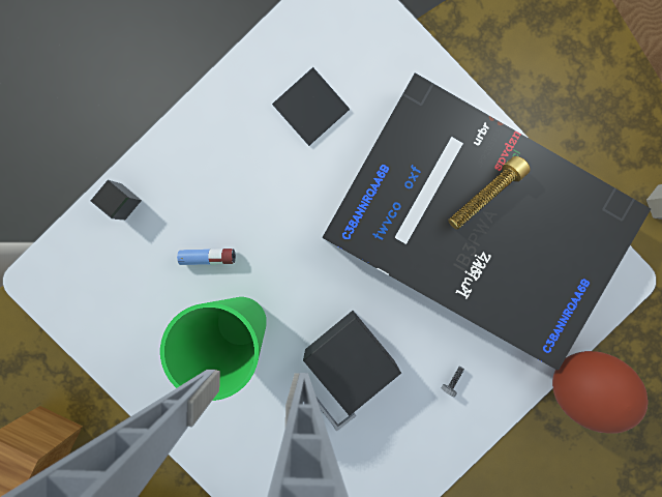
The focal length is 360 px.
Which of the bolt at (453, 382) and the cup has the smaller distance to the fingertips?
the cup
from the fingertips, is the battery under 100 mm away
nope
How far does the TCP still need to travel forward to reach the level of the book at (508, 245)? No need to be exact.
around 177 mm
